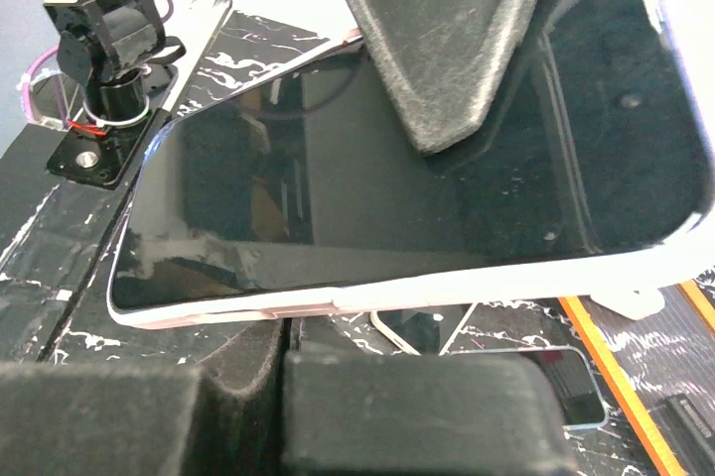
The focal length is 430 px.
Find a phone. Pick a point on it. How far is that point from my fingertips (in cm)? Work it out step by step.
Where the fingertips would meet: at (295, 293), depth ≈ 14.9 cm
Phone: at (298, 218), depth ≈ 9.7 cm
Forward = object depth - fingertip depth = 9.7 - 14.9 = -5.2 cm
Right of the fingertips ≈ 0.3 cm
Down from the fingertips ≈ -2.3 cm
Distance = √(forward² + right² + down²) = √((-5.2)² + 0.3² + (-2.3)²) = 5.7 cm
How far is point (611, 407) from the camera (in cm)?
41.0
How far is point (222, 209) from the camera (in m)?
0.114
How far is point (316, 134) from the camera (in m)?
0.105
